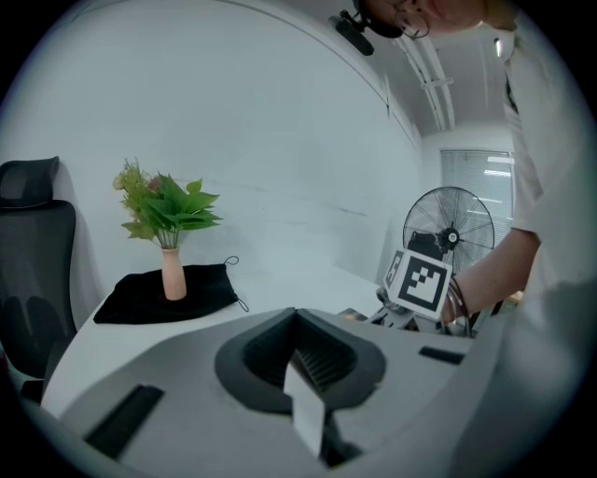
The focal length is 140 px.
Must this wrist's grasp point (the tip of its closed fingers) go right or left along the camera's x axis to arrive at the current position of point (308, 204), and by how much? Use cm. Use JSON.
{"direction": "right", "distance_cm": 3.3}

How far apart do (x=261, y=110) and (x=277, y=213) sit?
403 millimetres

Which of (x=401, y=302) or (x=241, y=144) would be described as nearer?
(x=401, y=302)

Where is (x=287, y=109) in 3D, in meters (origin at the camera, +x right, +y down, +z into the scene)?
(-0.046, -0.534, 0.457)

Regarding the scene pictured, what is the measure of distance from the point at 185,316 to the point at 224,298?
3.82 inches

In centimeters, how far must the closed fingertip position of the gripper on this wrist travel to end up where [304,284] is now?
40.1

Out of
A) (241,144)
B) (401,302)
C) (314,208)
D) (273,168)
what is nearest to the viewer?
(401,302)

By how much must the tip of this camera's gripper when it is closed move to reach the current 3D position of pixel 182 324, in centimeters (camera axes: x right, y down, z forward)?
(-24.5, 12.0, 10.1)

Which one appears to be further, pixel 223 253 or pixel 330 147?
pixel 330 147

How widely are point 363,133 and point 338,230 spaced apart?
659mm

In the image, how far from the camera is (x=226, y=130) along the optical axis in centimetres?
36.5

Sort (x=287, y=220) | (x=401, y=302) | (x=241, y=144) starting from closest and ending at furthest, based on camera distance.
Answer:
1. (x=401, y=302)
2. (x=241, y=144)
3. (x=287, y=220)

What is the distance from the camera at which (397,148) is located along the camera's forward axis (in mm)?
1043

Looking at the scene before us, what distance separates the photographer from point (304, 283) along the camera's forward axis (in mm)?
505

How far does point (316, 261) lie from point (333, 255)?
12.1 cm

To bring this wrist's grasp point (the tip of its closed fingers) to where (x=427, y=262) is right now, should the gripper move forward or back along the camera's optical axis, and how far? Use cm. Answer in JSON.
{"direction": "forward", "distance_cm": 1.9}

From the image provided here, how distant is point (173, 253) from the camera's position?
26.1cm

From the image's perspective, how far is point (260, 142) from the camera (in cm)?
43.7

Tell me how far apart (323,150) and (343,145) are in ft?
0.555

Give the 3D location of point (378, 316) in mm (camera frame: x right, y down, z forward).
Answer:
(131, 127, 197)

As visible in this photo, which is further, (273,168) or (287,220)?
(287,220)

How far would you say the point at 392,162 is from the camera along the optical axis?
0.996 m

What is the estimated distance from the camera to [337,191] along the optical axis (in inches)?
26.84

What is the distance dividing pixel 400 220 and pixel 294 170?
4.297 ft

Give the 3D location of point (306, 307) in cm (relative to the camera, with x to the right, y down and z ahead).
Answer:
(2.0, 18.5, 35.8)

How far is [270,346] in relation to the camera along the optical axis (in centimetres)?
7.0

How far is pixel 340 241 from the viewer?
765 millimetres
